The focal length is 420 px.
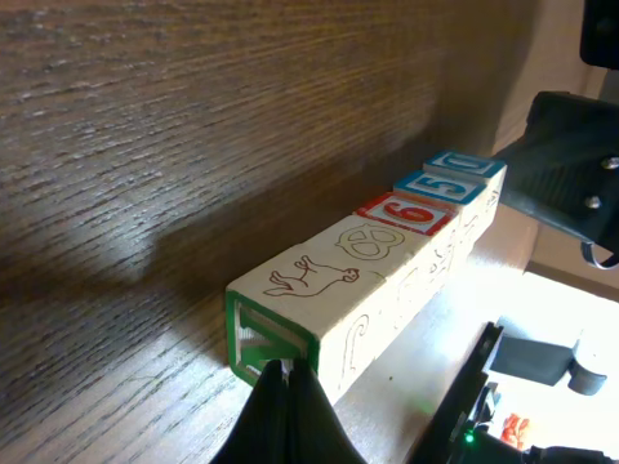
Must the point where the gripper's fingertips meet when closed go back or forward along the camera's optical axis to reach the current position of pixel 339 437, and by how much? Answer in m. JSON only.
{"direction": "back", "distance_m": 0.034}

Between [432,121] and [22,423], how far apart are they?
178 millimetres

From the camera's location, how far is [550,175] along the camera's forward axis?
217mm

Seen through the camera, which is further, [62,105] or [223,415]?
[223,415]

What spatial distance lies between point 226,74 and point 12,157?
0.143 ft

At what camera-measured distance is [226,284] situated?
106 millimetres

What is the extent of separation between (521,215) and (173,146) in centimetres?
51.9

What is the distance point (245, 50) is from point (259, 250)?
0.050 meters

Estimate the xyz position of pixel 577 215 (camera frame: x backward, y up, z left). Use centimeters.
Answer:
(-22.5, 0.8, -14.1)

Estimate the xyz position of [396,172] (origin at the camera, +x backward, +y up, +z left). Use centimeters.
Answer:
(-17.2, 2.4, -3.5)

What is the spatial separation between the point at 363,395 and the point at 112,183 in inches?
7.60

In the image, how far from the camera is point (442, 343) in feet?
1.185

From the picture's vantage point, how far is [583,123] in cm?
21.6

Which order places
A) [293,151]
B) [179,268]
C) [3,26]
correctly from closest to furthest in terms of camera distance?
[3,26] → [179,268] → [293,151]

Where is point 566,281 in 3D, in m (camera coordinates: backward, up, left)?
(-0.847, -0.099, -0.509)

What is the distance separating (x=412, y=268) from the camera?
12.3cm

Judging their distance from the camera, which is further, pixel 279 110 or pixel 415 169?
pixel 415 169

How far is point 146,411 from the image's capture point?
0.097 metres

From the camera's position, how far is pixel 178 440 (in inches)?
4.32

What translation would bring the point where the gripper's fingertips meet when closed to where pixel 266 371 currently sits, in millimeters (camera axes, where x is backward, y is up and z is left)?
(12, 6, 3)

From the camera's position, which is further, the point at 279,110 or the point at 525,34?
the point at 525,34

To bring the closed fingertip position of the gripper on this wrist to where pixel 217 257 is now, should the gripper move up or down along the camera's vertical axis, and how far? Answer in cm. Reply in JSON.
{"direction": "up", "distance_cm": 2.8}

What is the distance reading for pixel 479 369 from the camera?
52.8 centimetres

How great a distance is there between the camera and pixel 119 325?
83 mm

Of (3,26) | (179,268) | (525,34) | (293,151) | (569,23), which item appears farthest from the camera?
(569,23)

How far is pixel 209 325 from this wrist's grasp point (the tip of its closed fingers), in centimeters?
2.5
